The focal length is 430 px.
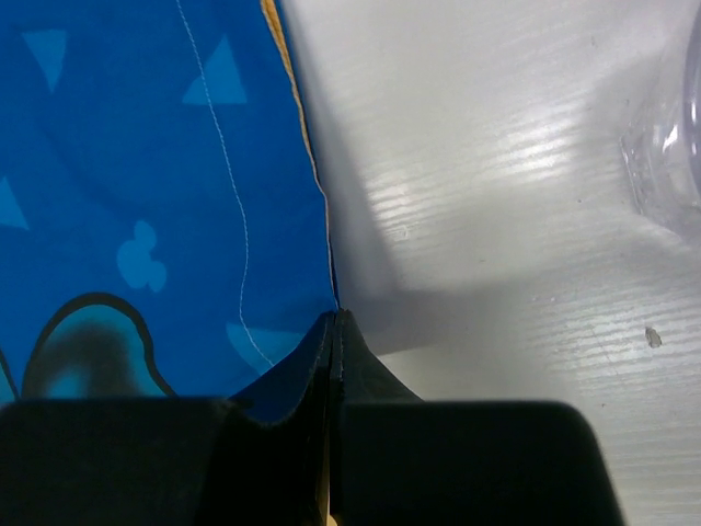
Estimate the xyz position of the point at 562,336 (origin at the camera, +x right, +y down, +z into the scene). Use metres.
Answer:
(0.073, 0.025, 0.151)

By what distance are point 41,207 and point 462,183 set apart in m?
0.21

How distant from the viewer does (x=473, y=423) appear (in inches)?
1.29

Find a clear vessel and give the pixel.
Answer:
[668, 143]

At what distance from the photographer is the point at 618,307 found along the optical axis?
14.3cm

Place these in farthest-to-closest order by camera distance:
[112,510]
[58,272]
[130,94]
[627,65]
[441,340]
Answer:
[58,272]
[130,94]
[441,340]
[627,65]
[112,510]

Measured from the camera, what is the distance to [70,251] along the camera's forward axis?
8.65 inches

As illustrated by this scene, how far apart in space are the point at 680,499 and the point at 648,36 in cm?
15.0

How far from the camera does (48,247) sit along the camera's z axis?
0.738 ft

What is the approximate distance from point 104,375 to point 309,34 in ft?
0.63

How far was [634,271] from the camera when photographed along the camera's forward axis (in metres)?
0.14

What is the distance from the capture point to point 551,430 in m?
0.03

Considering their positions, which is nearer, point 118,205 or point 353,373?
point 353,373

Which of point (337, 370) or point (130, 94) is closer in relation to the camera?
point (337, 370)

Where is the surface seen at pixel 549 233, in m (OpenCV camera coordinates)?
(0.067, -0.011, 0.147)

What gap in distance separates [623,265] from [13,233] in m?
0.29

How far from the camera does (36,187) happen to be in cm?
22.2

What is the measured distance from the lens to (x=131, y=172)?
7.70 inches
